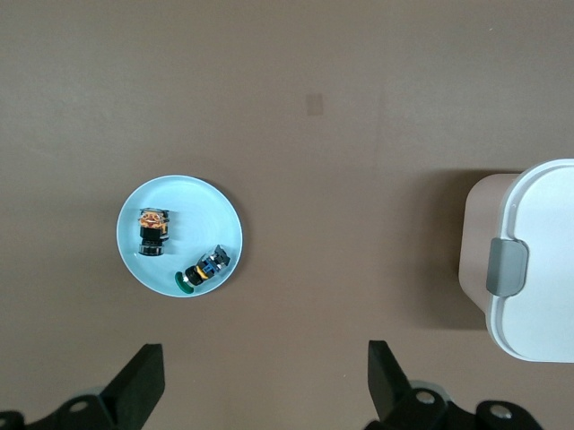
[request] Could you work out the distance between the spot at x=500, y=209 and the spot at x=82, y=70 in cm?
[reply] 56.8cm.
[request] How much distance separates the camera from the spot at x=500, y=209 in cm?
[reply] 37.3cm.
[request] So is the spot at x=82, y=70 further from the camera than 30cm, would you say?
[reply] Yes.
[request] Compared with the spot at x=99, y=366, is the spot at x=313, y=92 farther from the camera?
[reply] No.
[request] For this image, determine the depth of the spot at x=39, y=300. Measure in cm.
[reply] 54.8cm.
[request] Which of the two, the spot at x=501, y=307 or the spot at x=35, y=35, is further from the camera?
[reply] The spot at x=35, y=35.
